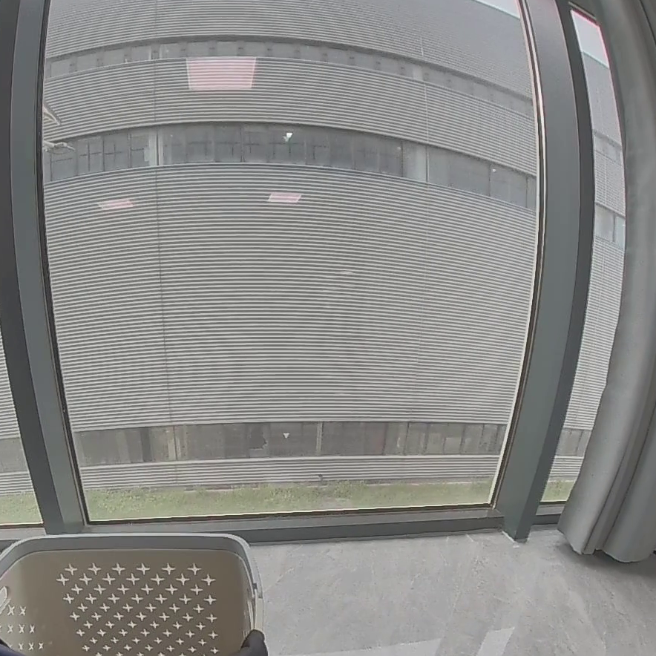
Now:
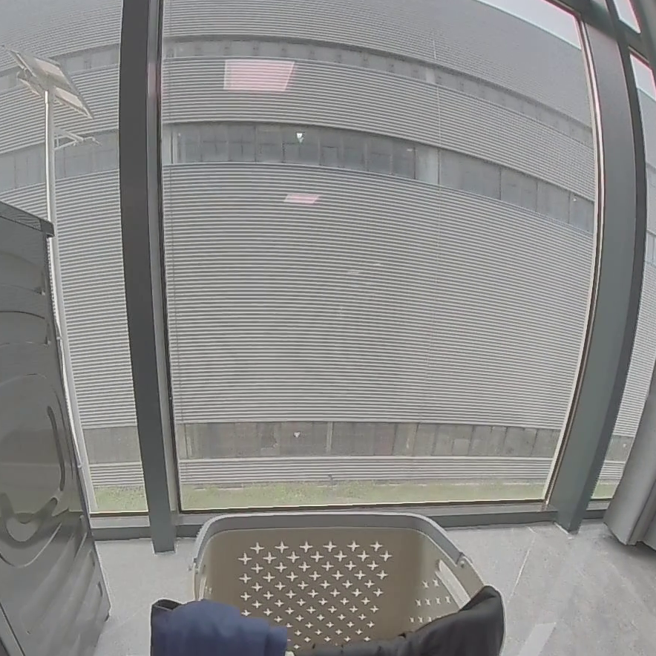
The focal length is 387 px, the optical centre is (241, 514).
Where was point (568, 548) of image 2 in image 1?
[510, 559]
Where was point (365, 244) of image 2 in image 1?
[254, 237]
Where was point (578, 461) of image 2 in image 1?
[524, 462]
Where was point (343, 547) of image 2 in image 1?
[158, 569]
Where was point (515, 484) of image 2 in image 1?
[454, 488]
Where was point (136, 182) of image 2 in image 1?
[2, 203]
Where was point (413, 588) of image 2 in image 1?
[240, 617]
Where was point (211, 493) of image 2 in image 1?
[117, 504]
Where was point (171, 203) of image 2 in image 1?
[54, 217]
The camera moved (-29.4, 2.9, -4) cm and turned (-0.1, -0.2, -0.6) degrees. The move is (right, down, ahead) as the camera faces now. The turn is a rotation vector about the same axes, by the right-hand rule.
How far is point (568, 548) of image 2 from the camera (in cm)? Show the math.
In image 1: (510, 559)
Lens distortion: too large to triangulate
Estimated depth ≈ 110.0 cm
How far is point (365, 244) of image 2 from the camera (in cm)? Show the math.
In image 1: (254, 237)
Lens distortion: too large to triangulate
Estimated depth ≈ 89.6 cm
